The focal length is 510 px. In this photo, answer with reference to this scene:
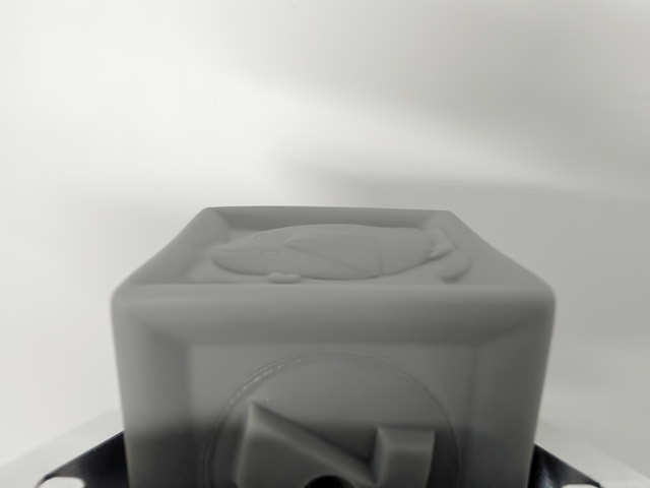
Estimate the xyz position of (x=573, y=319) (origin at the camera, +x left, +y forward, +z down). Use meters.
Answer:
(-0.083, 0.180, 0.026)

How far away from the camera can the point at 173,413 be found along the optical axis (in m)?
0.077

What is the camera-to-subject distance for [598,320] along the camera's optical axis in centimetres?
18.0

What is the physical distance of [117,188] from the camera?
168mm

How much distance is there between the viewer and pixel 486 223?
0.559ft

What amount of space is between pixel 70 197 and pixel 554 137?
0.513 feet

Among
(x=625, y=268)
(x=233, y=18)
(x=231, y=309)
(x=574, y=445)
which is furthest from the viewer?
(x=625, y=268)

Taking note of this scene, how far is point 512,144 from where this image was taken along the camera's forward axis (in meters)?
0.163

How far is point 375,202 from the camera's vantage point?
0.169 metres

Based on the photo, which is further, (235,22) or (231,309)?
(235,22)

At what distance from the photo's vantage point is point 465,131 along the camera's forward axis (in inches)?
6.40

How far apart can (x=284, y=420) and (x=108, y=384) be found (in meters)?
0.137

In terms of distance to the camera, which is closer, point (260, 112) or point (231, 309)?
point (231, 309)

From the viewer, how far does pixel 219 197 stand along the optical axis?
169 mm

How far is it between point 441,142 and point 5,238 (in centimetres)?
14.7

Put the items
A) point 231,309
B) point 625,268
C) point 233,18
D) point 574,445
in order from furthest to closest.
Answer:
point 625,268
point 233,18
point 574,445
point 231,309

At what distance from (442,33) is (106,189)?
117 millimetres

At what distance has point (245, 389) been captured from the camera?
7.5cm

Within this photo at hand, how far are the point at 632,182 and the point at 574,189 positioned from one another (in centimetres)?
1.8

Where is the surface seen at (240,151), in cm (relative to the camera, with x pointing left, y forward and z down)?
(3.0, 16.5, -3.0)

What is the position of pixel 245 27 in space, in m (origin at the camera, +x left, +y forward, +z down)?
(0.026, 0.155, -0.065)

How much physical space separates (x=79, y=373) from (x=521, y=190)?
167 mm
